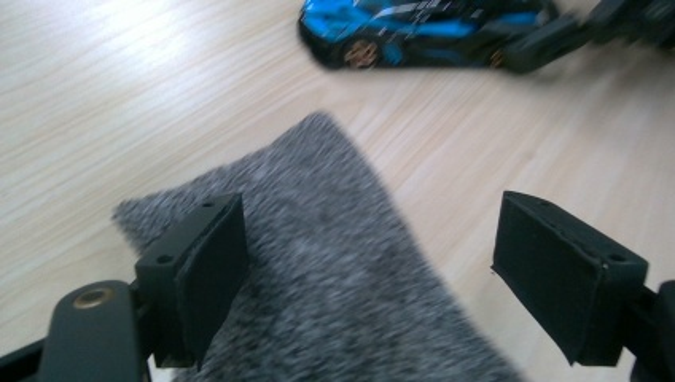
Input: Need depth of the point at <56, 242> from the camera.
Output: 5.3 inches
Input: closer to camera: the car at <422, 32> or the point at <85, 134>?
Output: the point at <85, 134>
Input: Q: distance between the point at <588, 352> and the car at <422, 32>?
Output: 6.8 inches
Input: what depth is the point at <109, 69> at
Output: 7.2 inches
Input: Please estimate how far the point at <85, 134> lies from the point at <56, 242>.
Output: 2.1 inches
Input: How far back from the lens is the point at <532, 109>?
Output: 7.9 inches
